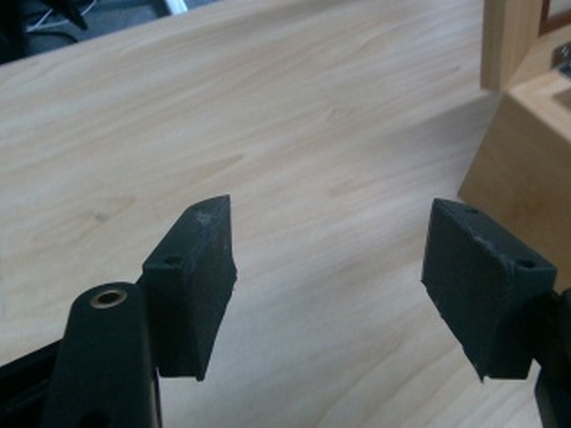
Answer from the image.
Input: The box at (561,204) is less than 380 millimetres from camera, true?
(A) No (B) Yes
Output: (B)
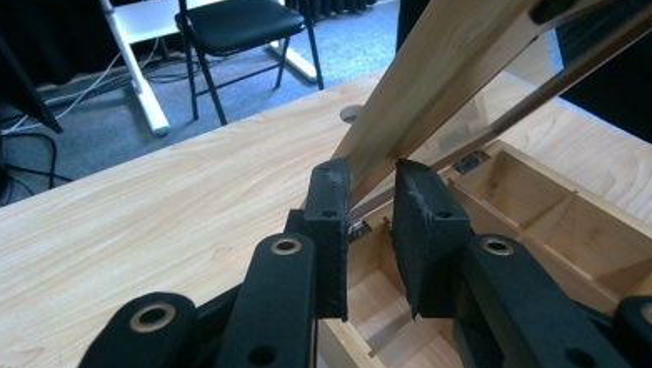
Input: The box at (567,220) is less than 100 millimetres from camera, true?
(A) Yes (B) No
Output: (B)
